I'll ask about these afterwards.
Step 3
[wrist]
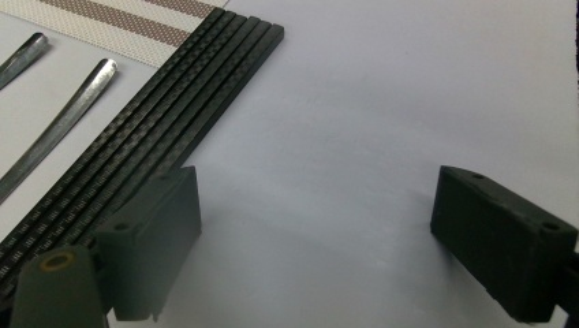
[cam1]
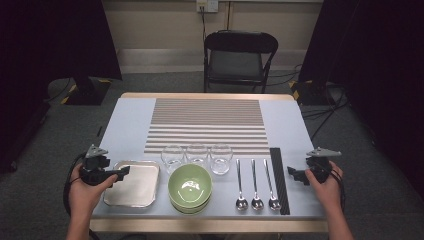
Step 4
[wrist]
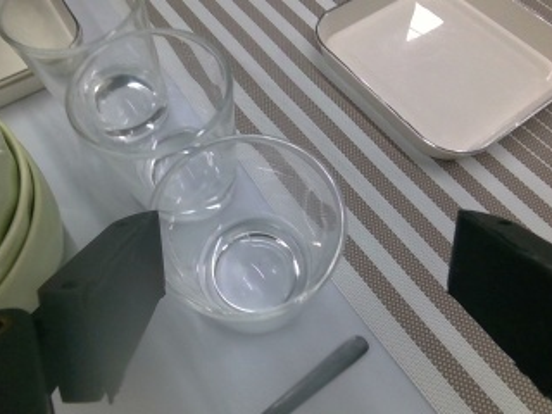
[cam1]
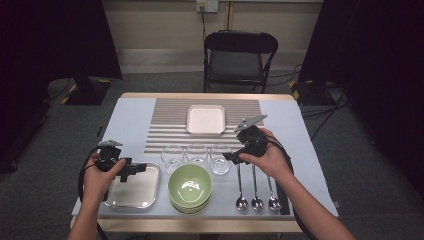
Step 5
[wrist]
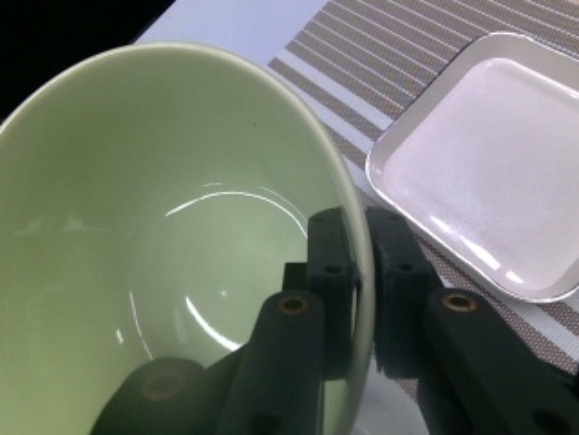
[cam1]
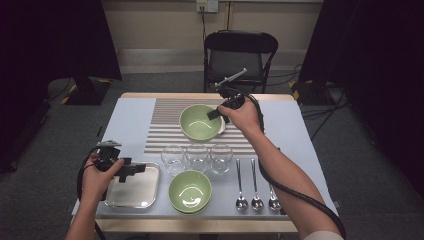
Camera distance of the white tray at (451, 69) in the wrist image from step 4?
278 millimeters

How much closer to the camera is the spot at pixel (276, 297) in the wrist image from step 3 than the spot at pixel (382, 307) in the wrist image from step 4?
115 millimeters

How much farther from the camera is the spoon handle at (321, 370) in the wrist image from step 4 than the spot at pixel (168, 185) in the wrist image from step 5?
51 millimeters

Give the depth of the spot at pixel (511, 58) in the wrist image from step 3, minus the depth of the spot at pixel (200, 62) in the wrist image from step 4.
-144 millimeters

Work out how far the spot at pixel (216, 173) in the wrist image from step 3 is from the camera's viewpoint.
110 millimeters

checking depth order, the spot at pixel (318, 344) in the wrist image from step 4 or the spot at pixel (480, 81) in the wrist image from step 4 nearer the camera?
the spot at pixel (318, 344) in the wrist image from step 4

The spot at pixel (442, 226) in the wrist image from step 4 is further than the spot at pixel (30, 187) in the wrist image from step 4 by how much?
69 millimeters

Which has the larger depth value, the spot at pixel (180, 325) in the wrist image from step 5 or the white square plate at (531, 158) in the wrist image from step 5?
the white square plate at (531, 158) in the wrist image from step 5

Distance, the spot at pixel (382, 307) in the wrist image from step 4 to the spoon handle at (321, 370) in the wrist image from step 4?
47 millimeters

